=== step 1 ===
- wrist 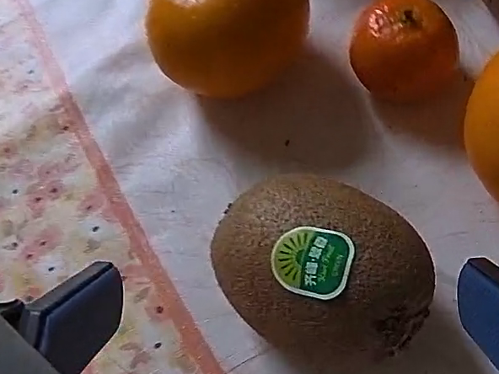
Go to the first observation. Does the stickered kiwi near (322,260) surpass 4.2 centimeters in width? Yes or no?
Yes.

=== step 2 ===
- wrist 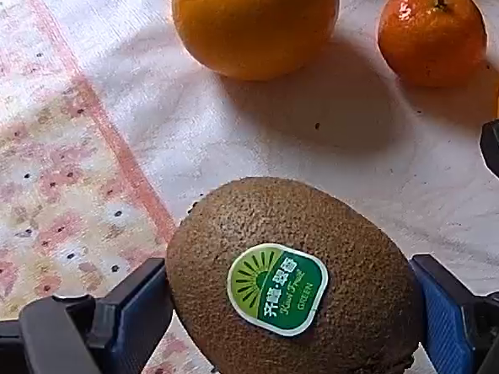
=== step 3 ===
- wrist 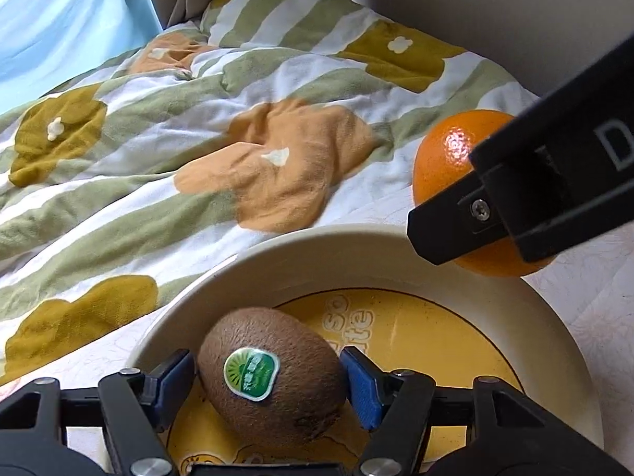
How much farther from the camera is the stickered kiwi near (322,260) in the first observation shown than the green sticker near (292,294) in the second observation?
3.5 centimeters.

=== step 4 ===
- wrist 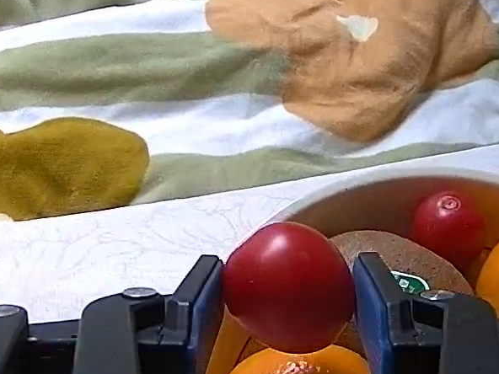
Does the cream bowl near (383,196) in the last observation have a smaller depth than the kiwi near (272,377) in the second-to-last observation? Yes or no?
No.

